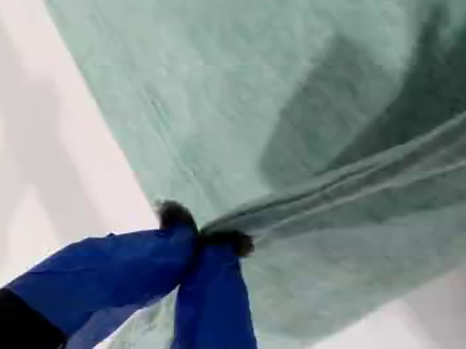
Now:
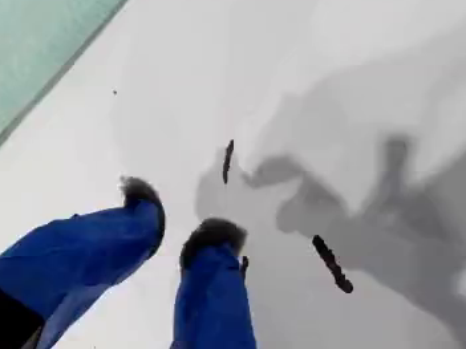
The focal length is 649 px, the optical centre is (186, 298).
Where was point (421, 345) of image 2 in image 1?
out of view
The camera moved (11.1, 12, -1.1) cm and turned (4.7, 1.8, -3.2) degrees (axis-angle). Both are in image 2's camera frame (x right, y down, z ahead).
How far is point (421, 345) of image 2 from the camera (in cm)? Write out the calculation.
Match in image 1: out of view, so can't triangulate
Estimated depth ≈ 16.1 cm
